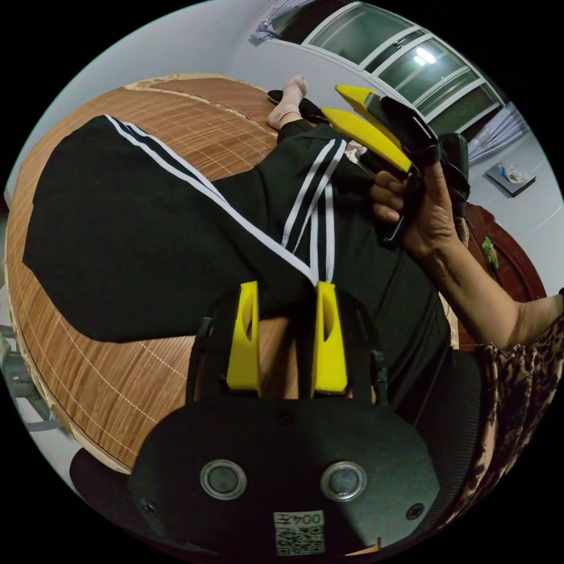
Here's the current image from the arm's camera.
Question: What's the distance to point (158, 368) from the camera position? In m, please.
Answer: 0.165 m

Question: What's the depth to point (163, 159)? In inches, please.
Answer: 9.0 in

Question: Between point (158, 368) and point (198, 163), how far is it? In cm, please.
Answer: 41.3 cm

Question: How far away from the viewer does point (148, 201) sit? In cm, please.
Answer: 19.8 cm

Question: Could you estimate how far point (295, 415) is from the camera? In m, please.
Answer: 0.047 m

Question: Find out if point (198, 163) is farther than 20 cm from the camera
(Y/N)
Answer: Y

